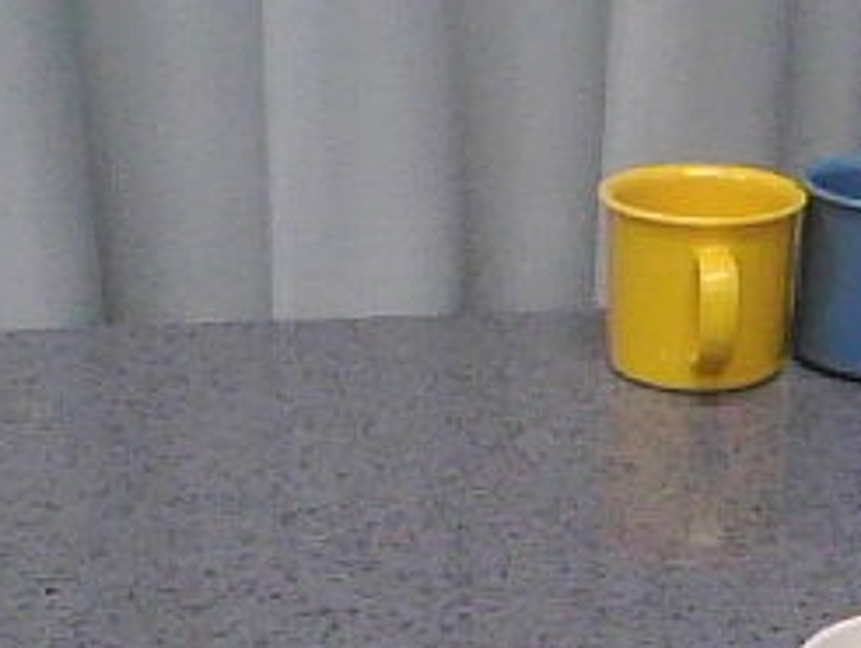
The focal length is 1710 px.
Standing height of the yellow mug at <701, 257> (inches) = 3
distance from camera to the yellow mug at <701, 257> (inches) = 24
